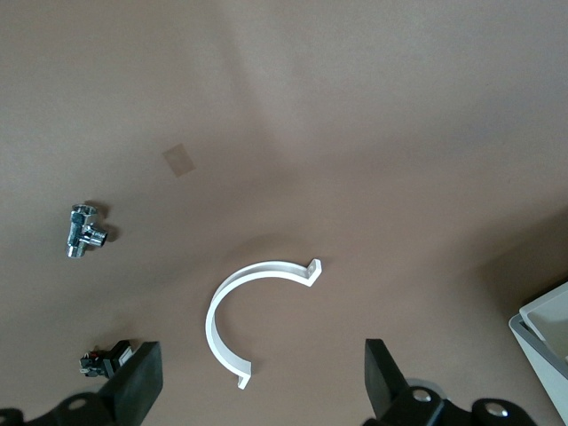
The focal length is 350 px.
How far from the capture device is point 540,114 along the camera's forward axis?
14.42 inches

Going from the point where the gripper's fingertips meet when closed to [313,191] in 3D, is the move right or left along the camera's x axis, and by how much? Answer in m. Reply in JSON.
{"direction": "right", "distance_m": 0.040}

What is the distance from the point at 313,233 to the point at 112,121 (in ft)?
0.795

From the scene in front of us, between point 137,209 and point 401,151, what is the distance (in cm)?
29.4

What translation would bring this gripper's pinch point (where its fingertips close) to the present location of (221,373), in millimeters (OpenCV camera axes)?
(-77, 146, 292)

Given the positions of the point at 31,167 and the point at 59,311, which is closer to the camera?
the point at 31,167

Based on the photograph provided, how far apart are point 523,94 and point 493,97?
0.033 metres

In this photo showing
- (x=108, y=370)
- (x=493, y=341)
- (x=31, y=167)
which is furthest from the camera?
(x=493, y=341)

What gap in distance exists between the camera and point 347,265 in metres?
0.414

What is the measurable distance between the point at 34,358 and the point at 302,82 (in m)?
0.466

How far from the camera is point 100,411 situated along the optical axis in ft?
0.324

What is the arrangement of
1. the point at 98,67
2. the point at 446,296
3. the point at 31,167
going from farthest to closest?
the point at 446,296 > the point at 31,167 > the point at 98,67

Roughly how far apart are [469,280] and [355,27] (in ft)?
1.068

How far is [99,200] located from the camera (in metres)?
0.369

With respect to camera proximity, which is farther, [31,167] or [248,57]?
[31,167]

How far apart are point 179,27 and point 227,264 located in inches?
9.83

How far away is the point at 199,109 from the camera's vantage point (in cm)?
34.4

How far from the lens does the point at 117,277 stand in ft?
1.313

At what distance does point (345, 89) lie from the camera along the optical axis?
346mm

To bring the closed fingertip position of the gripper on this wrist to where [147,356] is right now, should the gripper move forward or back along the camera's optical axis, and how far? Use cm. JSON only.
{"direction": "back", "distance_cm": 3.0}

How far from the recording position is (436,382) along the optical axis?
486mm

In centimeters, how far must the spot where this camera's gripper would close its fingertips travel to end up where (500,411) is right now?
9.9

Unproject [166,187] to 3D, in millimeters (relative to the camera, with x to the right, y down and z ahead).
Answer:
(-129, -31, 369)

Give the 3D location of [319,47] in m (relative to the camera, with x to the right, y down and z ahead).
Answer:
(0.032, -0.164, 0.332)

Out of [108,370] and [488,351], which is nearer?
[108,370]

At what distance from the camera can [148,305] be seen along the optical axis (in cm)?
41.5

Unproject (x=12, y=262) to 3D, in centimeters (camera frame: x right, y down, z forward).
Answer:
(-31.0, 5.1, 38.6)
